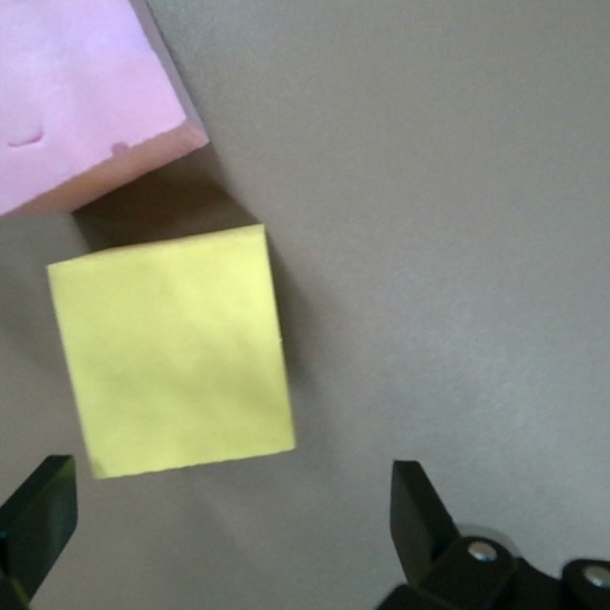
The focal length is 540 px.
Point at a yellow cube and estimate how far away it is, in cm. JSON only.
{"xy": [174, 350], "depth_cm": 14.2}
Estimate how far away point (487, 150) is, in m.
0.196
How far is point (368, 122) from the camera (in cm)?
19.5
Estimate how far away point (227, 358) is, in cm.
14.3
